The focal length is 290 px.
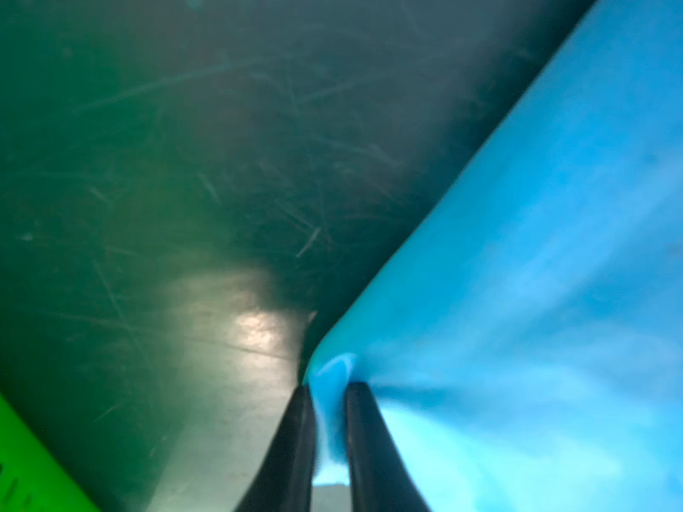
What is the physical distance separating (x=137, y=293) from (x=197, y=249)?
21 mm

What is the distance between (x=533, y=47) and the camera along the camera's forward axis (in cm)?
5.7

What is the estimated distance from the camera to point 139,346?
0.077 metres

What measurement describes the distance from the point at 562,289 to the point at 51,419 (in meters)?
0.152

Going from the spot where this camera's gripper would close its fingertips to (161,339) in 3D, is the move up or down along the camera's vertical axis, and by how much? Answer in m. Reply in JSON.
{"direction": "up", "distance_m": 0.027}

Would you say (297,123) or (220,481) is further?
(220,481)

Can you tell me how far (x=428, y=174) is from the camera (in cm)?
6.5

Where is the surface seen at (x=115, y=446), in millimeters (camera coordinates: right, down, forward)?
(-77, 61, 93)

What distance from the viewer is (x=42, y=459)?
8.6 cm

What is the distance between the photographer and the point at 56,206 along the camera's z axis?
5.9cm

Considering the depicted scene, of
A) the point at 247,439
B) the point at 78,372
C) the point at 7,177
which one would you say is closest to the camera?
the point at 7,177

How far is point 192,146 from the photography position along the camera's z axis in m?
0.057

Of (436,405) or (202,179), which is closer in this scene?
(202,179)

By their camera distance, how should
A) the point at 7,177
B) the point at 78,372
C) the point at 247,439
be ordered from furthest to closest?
the point at 247,439 > the point at 78,372 > the point at 7,177

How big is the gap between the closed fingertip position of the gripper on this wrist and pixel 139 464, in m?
0.069

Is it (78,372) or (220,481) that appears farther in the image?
(220,481)

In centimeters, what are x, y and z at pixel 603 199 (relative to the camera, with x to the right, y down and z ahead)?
(5.8, -1.2, 6.8)

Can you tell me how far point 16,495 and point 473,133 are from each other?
0.486 ft

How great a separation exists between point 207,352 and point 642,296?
115mm

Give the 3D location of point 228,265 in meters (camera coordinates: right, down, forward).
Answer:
(-0.028, 0.002, 0.070)

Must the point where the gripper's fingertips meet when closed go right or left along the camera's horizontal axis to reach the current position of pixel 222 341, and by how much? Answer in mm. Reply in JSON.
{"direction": "left", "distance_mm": 27}

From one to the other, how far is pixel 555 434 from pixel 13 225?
15.6 centimetres

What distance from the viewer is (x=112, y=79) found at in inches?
1.98

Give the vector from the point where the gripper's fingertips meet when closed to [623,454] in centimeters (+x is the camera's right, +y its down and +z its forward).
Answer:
(9.6, 1.0, 0.4)

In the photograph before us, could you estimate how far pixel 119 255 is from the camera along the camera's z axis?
0.215ft

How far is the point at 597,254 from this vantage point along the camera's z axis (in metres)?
0.073
